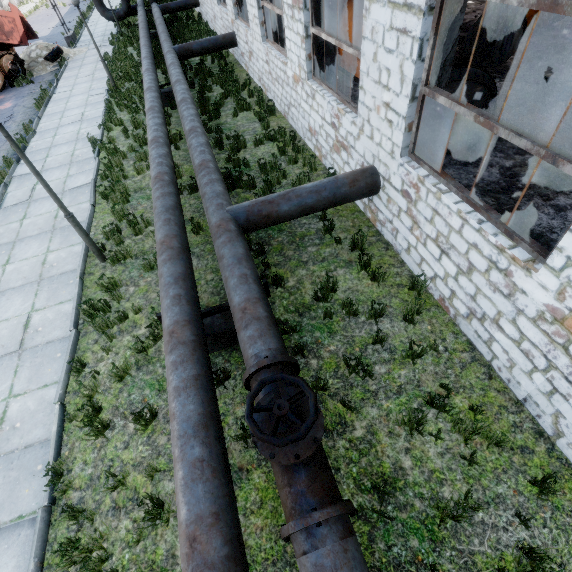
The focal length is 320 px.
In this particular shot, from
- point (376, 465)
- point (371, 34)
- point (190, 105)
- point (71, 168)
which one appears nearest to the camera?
point (376, 465)

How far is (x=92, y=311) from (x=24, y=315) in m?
1.80

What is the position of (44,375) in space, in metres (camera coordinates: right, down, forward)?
(-4.34, 1.62, 5.59)

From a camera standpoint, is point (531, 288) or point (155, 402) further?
point (155, 402)

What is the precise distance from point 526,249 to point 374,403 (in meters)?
2.75

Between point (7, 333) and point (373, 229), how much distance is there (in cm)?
791

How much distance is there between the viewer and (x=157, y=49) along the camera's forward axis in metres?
17.8

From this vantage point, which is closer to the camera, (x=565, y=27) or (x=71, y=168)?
(x=71, y=168)

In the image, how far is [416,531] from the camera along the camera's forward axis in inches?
143

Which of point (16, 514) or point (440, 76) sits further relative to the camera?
point (440, 76)

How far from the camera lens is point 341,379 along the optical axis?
4.93 metres

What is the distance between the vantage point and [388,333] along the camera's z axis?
5374mm

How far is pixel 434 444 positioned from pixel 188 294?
4.00 meters

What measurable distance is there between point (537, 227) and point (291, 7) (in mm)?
7496

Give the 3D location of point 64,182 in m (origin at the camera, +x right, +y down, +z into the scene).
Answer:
(-7.17, -3.32, 10.33)

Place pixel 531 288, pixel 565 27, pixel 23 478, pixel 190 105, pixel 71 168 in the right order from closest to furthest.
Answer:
1. pixel 531 288
2. pixel 23 478
3. pixel 190 105
4. pixel 71 168
5. pixel 565 27

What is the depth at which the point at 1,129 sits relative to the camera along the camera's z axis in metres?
5.21

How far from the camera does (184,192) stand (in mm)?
9057

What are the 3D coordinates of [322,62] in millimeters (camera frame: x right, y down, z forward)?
(963, -5953, 8852)

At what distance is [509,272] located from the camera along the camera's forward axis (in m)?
4.00

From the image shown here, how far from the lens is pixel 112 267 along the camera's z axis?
24.0 feet

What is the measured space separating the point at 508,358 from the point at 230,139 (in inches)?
395

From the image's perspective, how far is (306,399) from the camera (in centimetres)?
325
